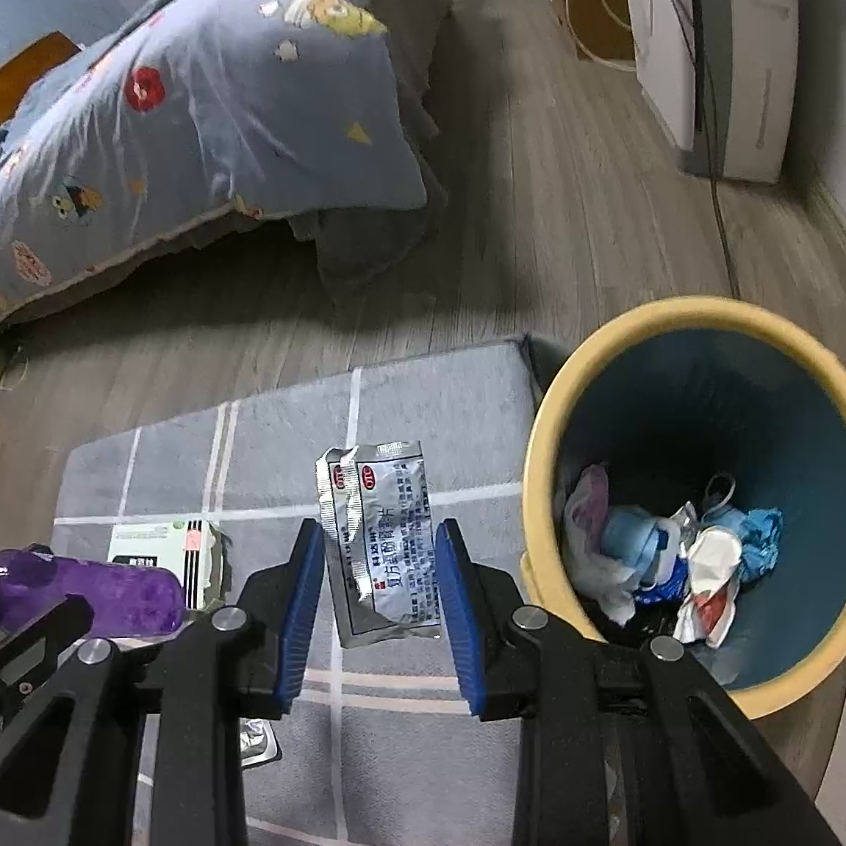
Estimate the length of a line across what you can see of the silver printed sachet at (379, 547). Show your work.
True size ≈ 5.5 cm
Endpoints: (365, 445), (393, 638)
Apparent size = √((393 - 365)² + (638 - 445)²) = 195 px
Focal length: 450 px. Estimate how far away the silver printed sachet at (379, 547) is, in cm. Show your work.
Depth = focal length · true size / apparent size = 450 · 5.5 / 195 = 12.7 cm
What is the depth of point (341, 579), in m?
0.118
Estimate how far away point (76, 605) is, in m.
0.117
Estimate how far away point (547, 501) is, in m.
0.227
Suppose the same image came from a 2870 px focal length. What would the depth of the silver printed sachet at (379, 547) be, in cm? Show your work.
Depth = focal length · true size / apparent size = 2870 · 5.5 / 195 = 80.9 cm
